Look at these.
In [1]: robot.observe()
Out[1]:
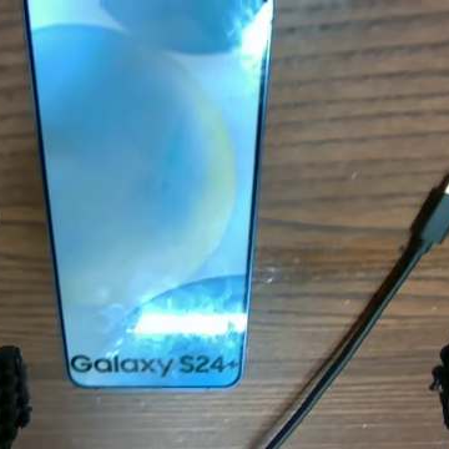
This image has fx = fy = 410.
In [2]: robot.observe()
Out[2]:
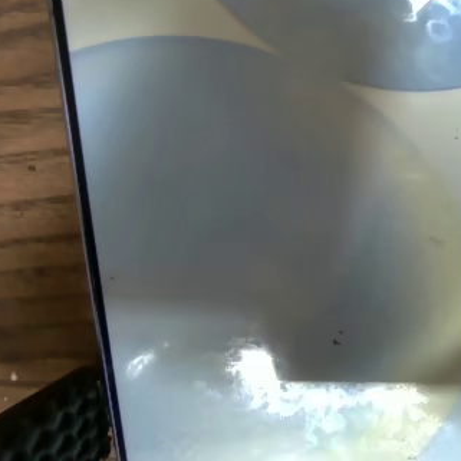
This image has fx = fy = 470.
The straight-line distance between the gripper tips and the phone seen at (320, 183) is 1.8 inches.
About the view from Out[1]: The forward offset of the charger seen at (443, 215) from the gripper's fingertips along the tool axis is 2.8 inches.
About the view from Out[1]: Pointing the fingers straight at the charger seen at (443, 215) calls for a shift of 3.4 inches to the right and 0.3 inches up.
